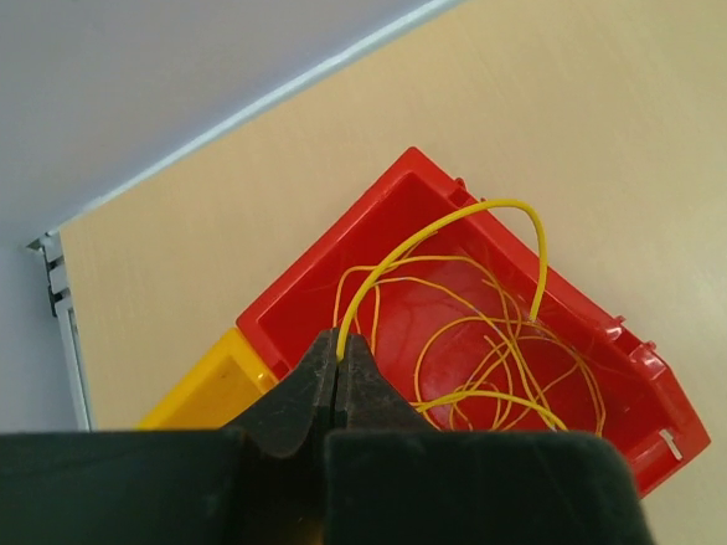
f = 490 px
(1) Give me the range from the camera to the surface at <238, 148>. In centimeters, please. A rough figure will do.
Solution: 35
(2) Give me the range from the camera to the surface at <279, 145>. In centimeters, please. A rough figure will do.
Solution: 34
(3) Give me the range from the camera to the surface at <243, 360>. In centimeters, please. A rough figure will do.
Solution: 23
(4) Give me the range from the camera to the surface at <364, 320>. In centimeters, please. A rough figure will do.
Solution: 29
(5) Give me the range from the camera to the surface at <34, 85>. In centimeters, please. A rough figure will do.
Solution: 28
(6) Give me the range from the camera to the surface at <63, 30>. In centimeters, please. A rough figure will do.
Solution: 26
